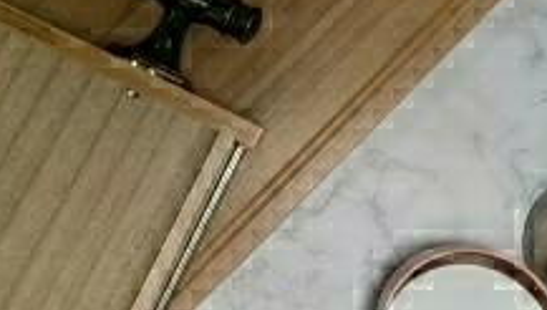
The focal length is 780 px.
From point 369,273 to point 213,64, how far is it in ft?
0.58

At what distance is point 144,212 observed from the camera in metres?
0.50

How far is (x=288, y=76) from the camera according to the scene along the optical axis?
51.6cm

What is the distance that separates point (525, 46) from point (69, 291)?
0.34 metres

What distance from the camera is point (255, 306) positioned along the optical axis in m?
0.54

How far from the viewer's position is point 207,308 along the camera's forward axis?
535 millimetres

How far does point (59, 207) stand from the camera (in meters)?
0.50

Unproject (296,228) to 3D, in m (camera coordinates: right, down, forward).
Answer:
(0.016, 0.050, 0.535)

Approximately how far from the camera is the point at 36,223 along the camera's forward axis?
1.630ft

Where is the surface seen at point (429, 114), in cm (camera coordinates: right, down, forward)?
(10.8, -2.8, 53.2)

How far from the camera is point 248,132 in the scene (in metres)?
0.41

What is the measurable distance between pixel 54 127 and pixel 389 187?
224 mm

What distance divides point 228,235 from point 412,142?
0.461ft

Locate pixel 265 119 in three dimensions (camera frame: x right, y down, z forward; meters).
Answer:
(-0.005, -0.023, 0.516)

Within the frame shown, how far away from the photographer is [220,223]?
52.0 centimetres

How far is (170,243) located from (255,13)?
0.452 ft

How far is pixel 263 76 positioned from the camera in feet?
1.69
